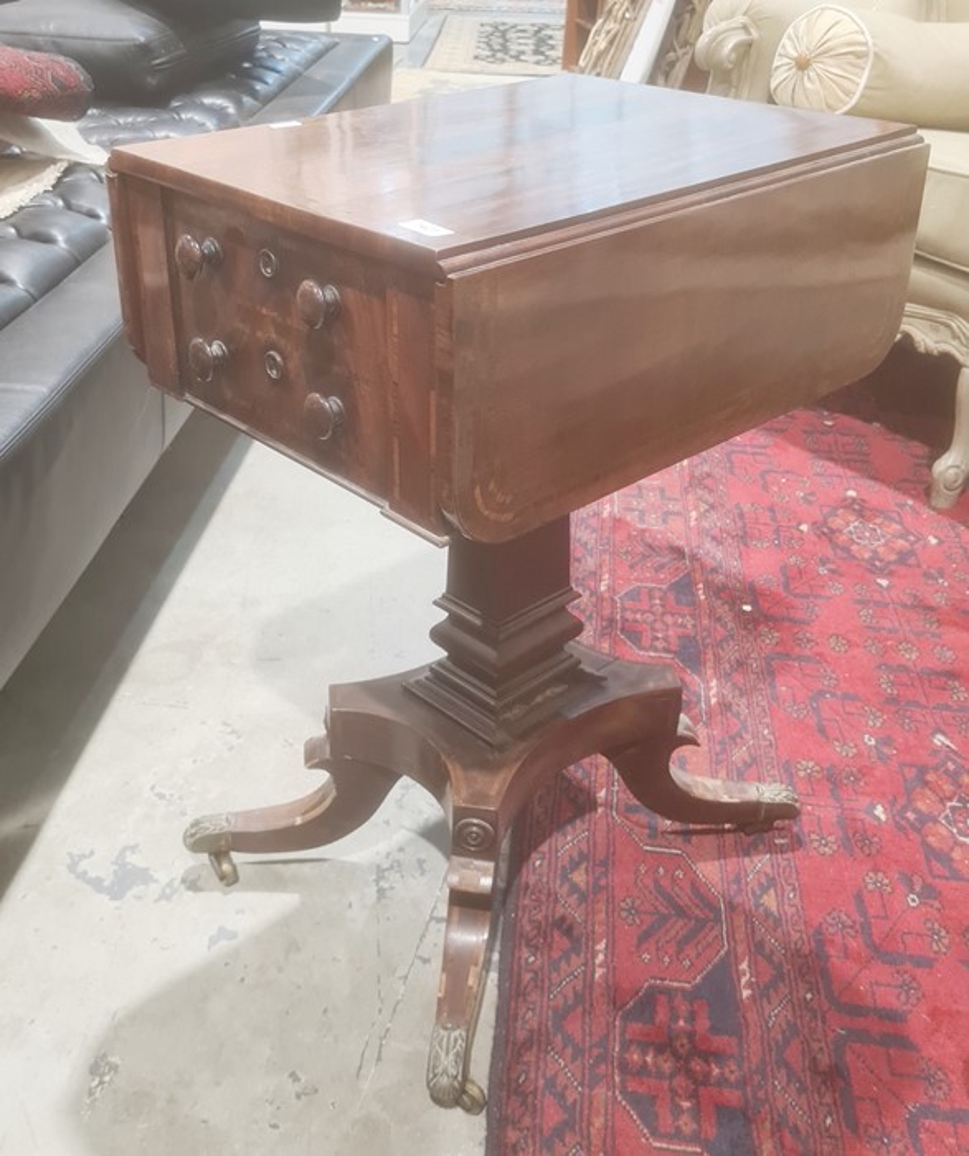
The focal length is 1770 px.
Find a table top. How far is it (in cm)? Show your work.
Location: (494, 161)
Opposite edges: (118, 167), (910, 134)
Size in the image = sqrt((910 - 118)**2 + (167 - 134)**2) = 793 px
Actual size ~ 58.0 cm
Distance = focal length * actual size / size in the image = 1770 * 58.0 / 793 = 129.5 cm
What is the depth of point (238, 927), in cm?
158.3
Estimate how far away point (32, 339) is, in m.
1.63
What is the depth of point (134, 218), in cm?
132.7
